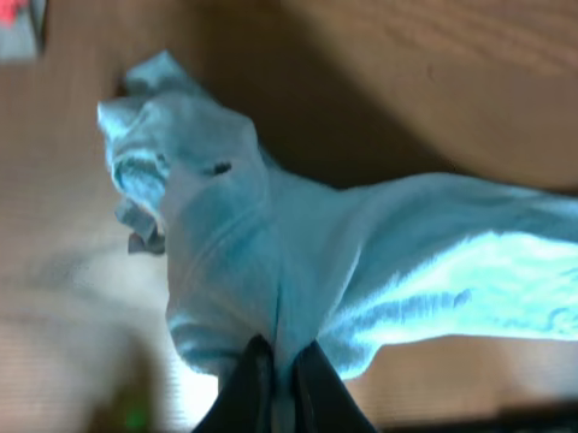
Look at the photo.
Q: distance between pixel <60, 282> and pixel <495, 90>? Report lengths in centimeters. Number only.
42.2
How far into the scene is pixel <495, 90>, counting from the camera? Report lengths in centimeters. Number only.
37.3
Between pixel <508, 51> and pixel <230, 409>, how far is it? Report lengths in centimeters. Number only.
42.0
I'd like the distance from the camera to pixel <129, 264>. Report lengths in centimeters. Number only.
32.0
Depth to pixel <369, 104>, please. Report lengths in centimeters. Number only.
34.4
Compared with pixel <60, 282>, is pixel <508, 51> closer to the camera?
no
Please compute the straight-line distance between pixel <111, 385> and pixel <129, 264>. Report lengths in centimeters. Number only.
11.1
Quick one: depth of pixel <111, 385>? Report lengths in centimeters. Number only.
33.5
